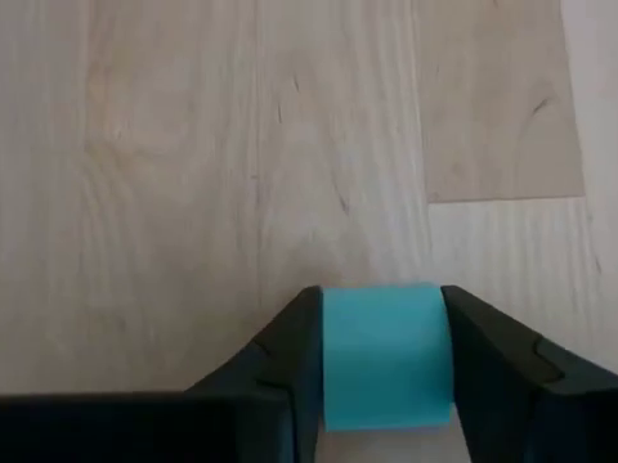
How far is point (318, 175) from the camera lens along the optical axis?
107mm

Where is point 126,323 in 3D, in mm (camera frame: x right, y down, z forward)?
(-43, 22, 101)

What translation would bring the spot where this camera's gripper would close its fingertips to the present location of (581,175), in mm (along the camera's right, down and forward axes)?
(55, -35, 0)

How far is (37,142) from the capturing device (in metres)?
0.11

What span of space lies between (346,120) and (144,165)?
0.05 m

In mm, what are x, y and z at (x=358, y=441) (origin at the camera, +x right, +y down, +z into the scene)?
(12, 51, 99)

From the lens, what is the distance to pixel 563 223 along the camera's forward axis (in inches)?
4.19

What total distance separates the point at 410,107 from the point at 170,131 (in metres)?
0.06

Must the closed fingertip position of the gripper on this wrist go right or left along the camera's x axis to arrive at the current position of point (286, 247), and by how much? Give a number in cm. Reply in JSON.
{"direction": "left", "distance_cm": 2.4}

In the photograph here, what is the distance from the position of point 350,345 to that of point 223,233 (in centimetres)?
4.1

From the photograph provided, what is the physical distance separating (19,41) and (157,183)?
50mm

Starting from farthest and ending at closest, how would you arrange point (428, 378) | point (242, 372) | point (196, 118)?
point (196, 118) > point (428, 378) > point (242, 372)

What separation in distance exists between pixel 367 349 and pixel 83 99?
0.09 m

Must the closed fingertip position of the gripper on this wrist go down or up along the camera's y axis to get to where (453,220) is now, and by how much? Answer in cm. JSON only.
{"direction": "up", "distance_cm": 2.2}

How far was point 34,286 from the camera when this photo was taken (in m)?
0.10

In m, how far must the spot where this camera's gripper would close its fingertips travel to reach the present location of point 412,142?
0.04

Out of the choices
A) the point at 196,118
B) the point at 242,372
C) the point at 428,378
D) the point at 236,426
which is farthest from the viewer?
the point at 196,118

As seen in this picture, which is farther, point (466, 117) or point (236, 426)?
point (466, 117)

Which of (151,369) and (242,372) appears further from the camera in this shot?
(151,369)

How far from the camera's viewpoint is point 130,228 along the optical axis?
10.4 centimetres

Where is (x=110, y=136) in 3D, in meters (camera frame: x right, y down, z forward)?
(-0.049, -0.023, 0.107)

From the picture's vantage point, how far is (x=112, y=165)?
0.11m

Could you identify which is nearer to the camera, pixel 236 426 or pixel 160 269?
pixel 236 426

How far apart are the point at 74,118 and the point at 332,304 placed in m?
0.08

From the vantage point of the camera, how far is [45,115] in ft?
0.35

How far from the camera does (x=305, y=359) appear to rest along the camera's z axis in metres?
0.07

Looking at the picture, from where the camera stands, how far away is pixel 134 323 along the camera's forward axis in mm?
101
